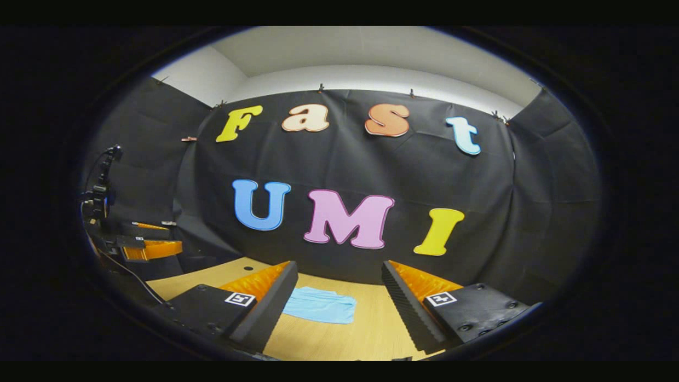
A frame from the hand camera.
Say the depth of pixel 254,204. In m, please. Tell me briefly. Somewhere near 0.821 meters.
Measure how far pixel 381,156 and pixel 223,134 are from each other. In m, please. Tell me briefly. About 0.911 meters.
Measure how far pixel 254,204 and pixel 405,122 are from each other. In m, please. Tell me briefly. About 0.883 meters, straight-line.
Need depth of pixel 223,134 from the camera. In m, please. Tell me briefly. Around 0.830 meters.
